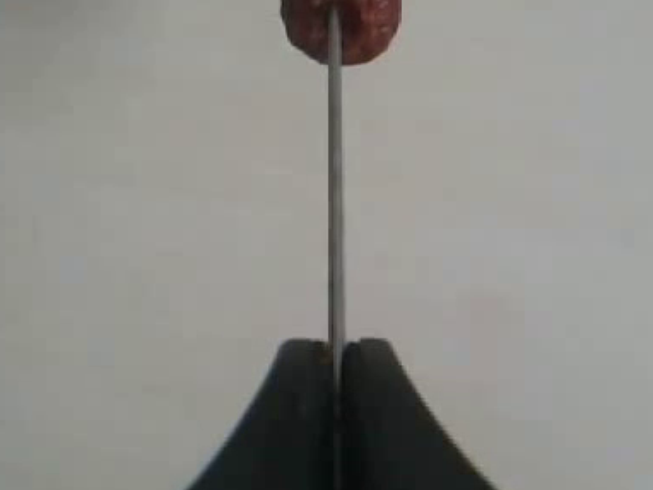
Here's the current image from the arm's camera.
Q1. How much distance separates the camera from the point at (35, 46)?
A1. 0.243 metres

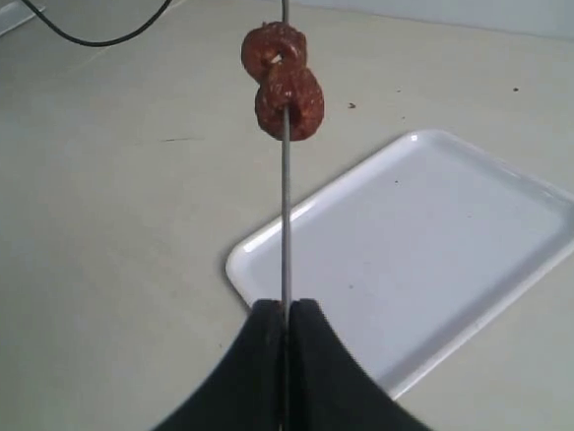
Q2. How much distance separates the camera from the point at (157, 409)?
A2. 0.364 metres

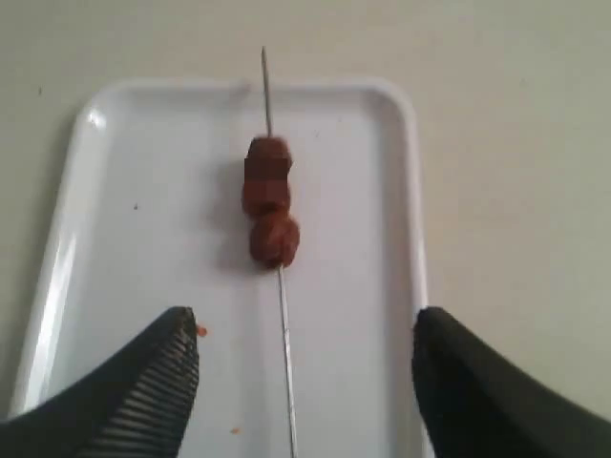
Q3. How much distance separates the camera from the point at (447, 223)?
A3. 0.247 metres

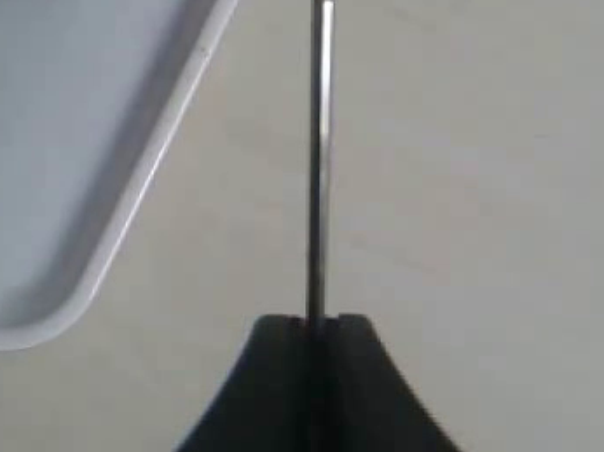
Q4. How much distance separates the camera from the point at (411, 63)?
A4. 0.285 metres

